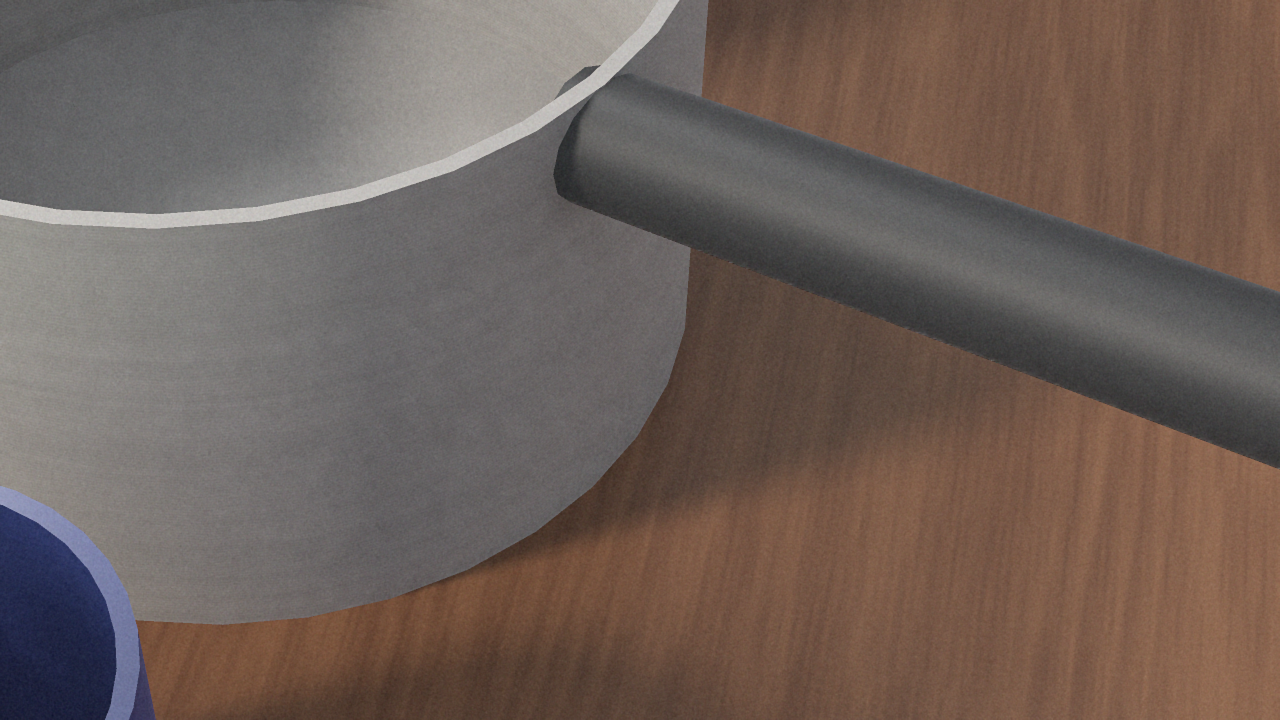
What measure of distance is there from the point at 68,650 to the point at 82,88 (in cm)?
18.5

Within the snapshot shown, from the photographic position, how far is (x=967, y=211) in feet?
1.23

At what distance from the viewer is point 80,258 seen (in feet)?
1.29

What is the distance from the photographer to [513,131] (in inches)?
15.84

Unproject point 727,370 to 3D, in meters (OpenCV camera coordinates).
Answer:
(0.016, 0.002, 0.500)

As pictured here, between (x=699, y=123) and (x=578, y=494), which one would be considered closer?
(x=699, y=123)

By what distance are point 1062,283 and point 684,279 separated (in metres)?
0.14

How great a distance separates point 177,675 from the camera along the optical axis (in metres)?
0.45

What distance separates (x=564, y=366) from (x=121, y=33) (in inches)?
6.32

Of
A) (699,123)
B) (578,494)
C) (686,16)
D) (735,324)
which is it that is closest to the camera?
(699,123)

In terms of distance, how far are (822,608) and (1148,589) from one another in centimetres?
5.7

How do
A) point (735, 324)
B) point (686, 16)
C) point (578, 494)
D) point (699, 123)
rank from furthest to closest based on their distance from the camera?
point (735, 324) > point (578, 494) > point (686, 16) > point (699, 123)

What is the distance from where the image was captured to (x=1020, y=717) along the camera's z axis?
0.45m

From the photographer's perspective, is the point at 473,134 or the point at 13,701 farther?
the point at 473,134

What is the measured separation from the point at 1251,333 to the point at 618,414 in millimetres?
153

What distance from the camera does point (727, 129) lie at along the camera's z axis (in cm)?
39.7

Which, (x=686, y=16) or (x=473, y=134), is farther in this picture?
(x=473, y=134)

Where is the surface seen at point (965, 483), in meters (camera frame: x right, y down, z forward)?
(0.058, 0.022, 0.482)

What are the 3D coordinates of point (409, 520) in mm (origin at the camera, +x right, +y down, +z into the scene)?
(-38, 27, 449)

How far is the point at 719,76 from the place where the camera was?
55.7 centimetres

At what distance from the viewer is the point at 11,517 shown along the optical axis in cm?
37.4

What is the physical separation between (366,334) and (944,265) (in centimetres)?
9.3

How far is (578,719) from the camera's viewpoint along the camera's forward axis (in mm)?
445
